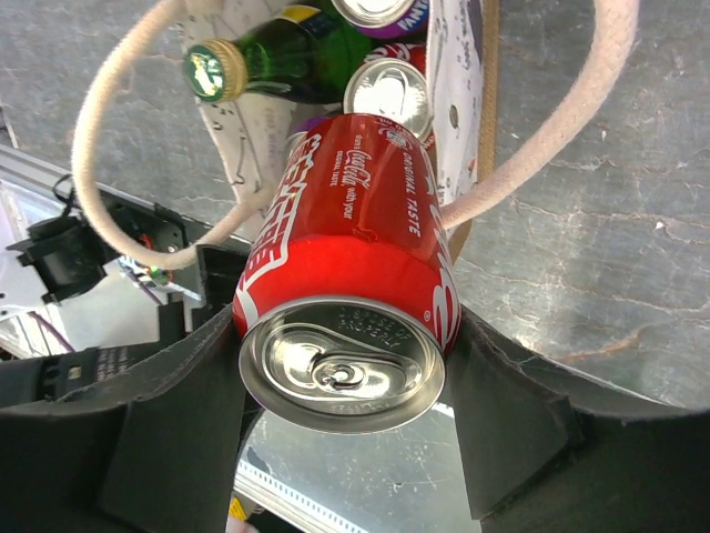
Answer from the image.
In terms of distance to the camera, which is greater: the spot at pixel x=301, y=488 or the spot at pixel x=418, y=274?
Answer: the spot at pixel x=301, y=488
how far away is the spot at pixel x=497, y=450 from the camera in this shot
Answer in centimetres. No need to be exact.
Answer: 9 centimeters
When you look at this picture and think about how far things are from the camera, which would you say is nearer, the spot at pixel x=345, y=301 or the spot at pixel x=217, y=137?
Answer: the spot at pixel x=345, y=301
Which is nearest the camera out of the spot at pixel x=192, y=489 and the spot at pixel x=700, y=112?
Answer: the spot at pixel x=192, y=489
